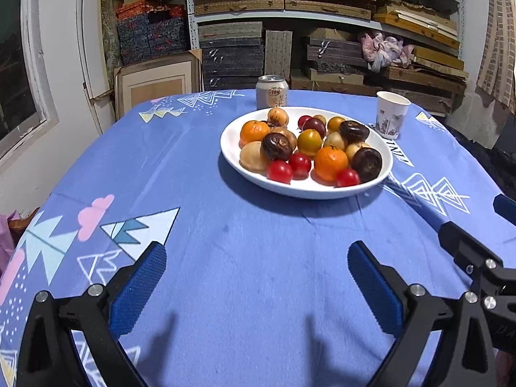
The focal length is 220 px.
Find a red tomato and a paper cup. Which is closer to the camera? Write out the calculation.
Red tomato: pixel (280, 171), depth ~ 25.8 cm
Paper cup: pixel (392, 106), depth ~ 34.4 cm
Depths: 25.8 < 34.4
Closer: red tomato
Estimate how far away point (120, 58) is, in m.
1.244
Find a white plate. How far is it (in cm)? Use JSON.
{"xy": [302, 189], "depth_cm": 22.1}
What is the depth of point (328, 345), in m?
0.133
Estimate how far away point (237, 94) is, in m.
0.558
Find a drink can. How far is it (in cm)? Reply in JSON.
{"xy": [270, 88], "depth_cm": 39.6}
